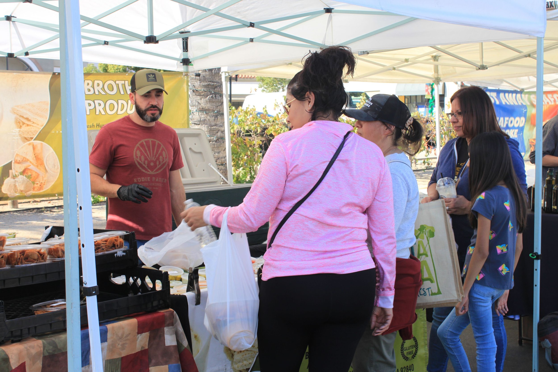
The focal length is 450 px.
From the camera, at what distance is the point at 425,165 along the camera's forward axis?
15.2m

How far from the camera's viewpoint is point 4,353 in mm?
1357

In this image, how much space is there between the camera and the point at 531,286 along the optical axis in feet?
10.8

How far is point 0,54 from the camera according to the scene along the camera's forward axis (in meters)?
4.48

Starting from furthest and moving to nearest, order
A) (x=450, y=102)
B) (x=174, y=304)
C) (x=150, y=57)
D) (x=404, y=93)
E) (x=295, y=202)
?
(x=404, y=93) → (x=150, y=57) → (x=450, y=102) → (x=174, y=304) → (x=295, y=202)

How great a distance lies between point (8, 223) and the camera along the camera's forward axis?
7.32m

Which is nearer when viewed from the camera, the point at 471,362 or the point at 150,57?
the point at 471,362

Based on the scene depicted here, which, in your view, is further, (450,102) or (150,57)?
(150,57)

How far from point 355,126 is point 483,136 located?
0.78 metres

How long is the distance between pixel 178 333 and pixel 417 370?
152 centimetres

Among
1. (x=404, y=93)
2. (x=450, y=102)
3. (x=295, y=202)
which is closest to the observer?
(x=295, y=202)

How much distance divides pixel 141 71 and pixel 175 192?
2.55ft

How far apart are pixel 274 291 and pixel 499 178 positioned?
4.84 feet

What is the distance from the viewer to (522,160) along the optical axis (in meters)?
2.66

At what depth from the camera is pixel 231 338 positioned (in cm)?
162

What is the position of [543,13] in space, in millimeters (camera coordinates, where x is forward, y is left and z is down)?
(2219, -1294, -842)

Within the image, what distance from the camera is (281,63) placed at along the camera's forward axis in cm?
491

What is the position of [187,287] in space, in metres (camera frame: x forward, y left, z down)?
(2.05, 0.41, 0.46)

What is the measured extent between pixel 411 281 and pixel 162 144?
1.70 m

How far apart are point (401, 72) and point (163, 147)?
511cm

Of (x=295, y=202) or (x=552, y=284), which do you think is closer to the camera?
(x=295, y=202)

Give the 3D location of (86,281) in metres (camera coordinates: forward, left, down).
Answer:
(1.38, 0.59, 0.29)

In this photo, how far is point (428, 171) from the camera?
14133 mm
